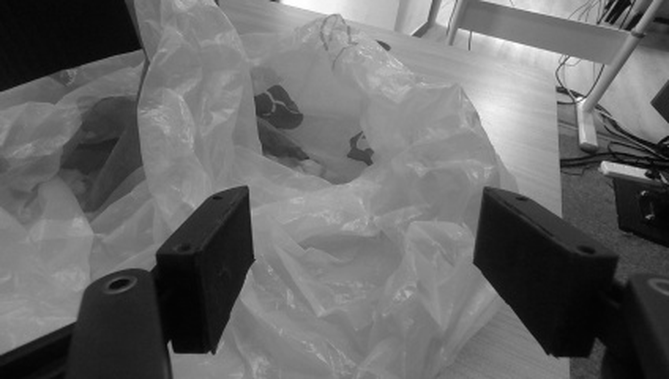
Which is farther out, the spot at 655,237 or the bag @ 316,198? the spot at 655,237
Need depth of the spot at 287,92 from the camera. ~27.8 centimetres
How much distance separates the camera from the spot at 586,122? ~160.3 centimetres
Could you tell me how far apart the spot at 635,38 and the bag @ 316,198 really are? ~188.7 centimetres
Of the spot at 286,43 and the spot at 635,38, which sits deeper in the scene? the spot at 635,38
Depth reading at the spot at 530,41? ~164.1 centimetres
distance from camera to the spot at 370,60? ~21.6 centimetres
